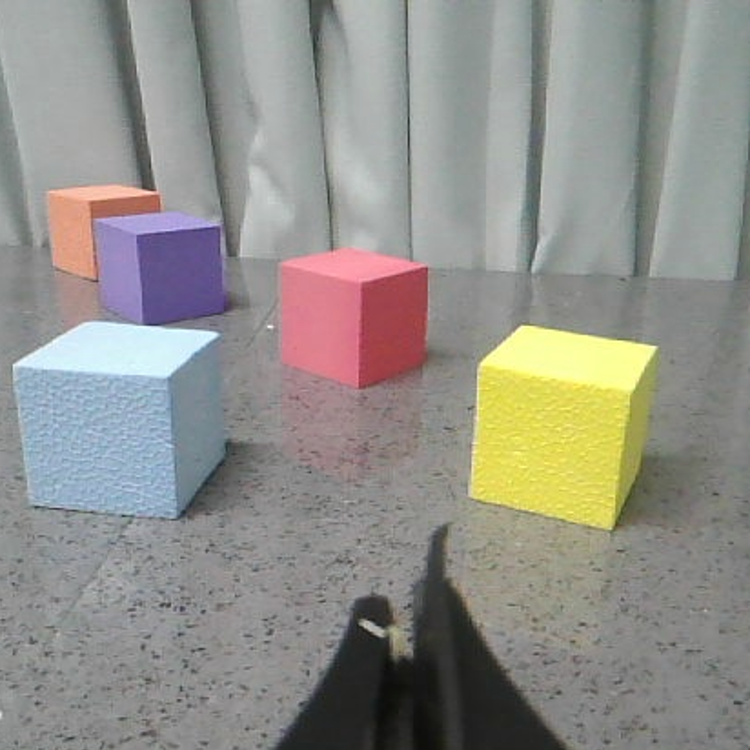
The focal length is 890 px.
Which way in the image would the red cube located at <352, 301> need to slide to cover the yellow cube located at <563, 399>, right or left?
[a] right
[b] left
a

For someone facing the camera, would it be right to tell them the red cube located at <352, 301> is on their right compared to the yellow cube located at <563, 399>?
[a] no
[b] yes
b

